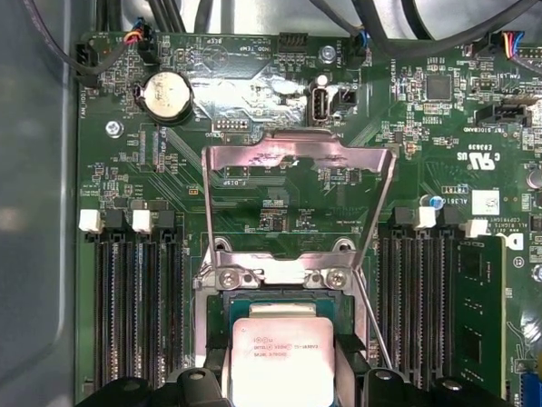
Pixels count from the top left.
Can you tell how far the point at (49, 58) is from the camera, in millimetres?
about 140 millimetres
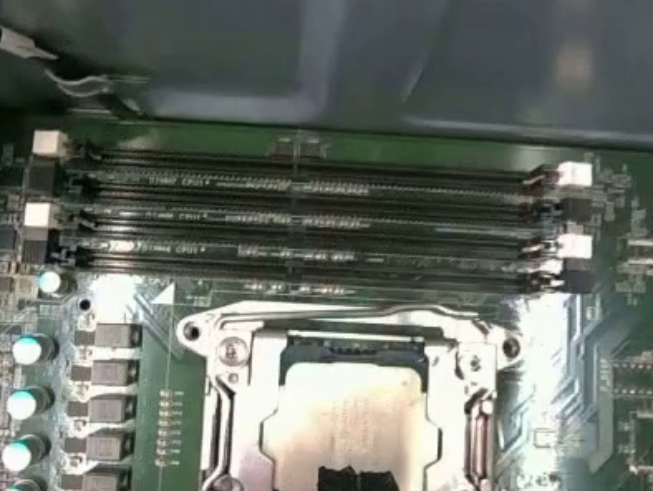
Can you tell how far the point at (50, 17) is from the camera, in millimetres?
about 148 millimetres
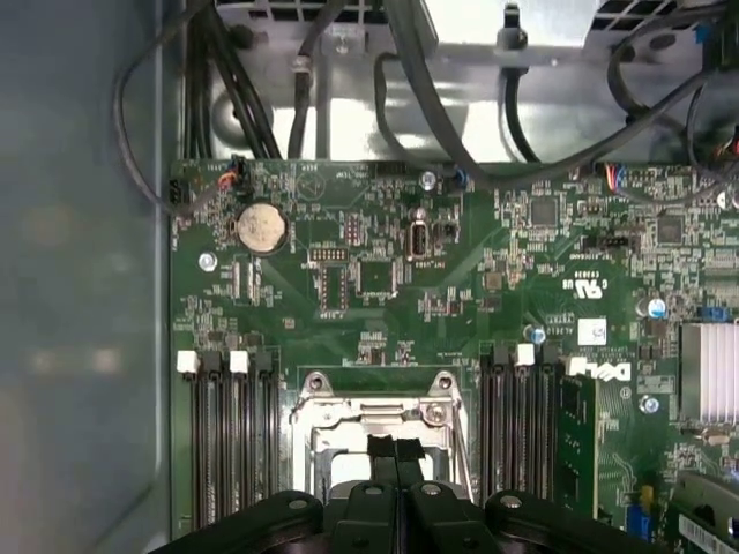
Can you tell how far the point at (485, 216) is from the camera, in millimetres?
about 203 millimetres
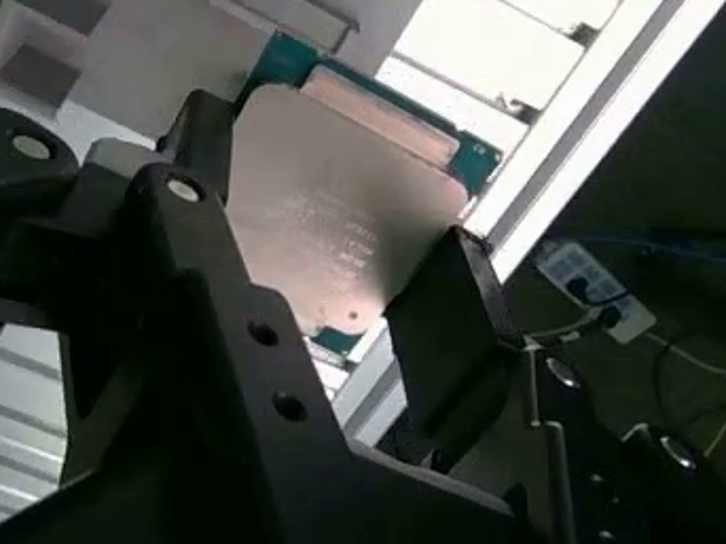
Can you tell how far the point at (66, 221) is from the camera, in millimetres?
about 99 millimetres
